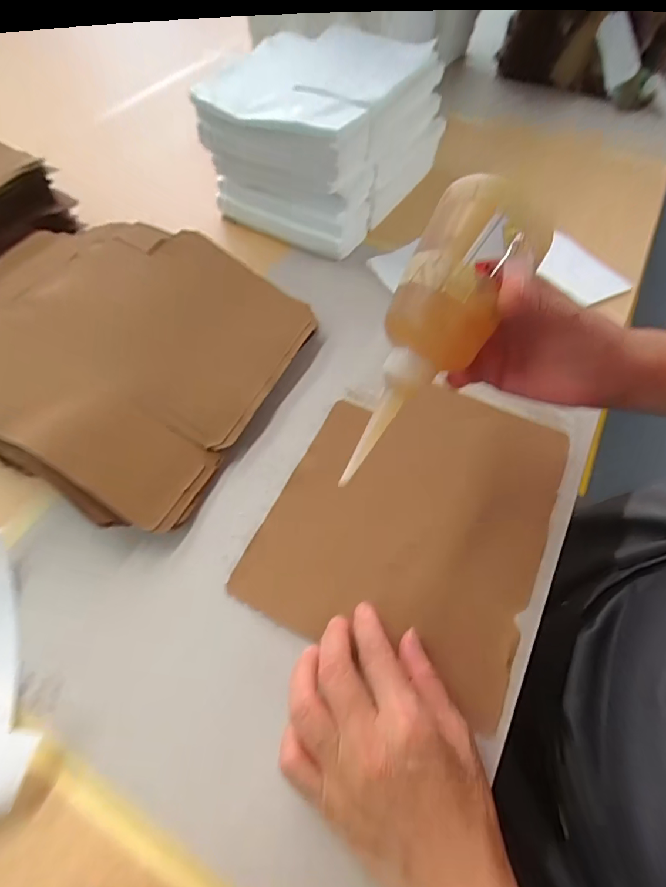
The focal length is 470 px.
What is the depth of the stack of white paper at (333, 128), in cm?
56.6
